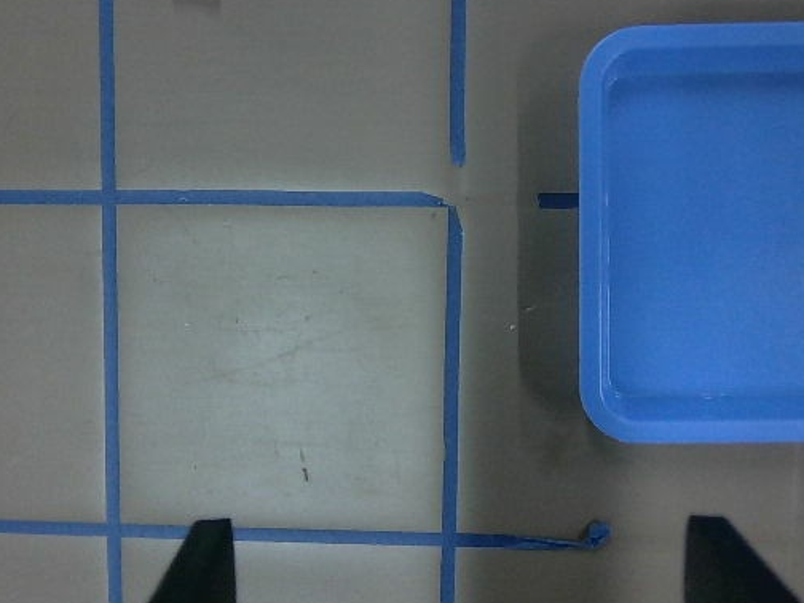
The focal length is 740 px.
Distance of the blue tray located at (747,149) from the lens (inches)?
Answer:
19.4
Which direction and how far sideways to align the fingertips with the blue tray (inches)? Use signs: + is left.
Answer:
-8.3
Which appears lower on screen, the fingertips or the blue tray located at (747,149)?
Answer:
the fingertips
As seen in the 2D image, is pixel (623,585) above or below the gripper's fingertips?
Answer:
below
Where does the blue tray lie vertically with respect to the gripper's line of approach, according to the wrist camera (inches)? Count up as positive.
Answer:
+3.7
